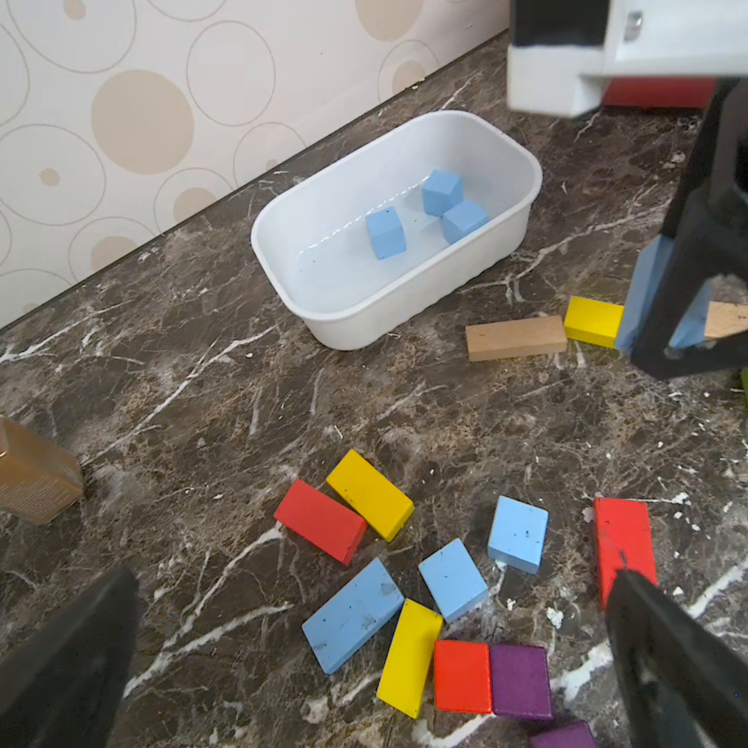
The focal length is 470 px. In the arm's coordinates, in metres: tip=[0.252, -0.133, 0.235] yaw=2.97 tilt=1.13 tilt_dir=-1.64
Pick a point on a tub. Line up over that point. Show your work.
Tub: at (360, 324)
Spot straight below the gripper: (455, 663)
Offset right in the picture: about -0.052 m
Offset up in the picture: about 0.210 m
Picture right, in the arm's axes = (cos(yaw), sin(yaw)) = (cos(2.97), sin(2.97)) = (-0.985, 0.171)
Picture up, in the arm's axes = (-sin(yaw), cos(yaw)) = (-0.171, -0.985)
Move = offset right * picture right + offset up * picture up = -0.052 * (-0.985, 0.171) + 0.210 * (-0.171, -0.985) = (0.015, -0.216) m
Goal = tip + move = (0.252, -0.133) + (0.015, -0.216) = (0.267, -0.349) m
Length of the move = sqrt(0.015^2 + (-0.216)^2) = 0.217 m
Lined up before moving (within 0.02 m)? 0.217 >= 0.02, so no
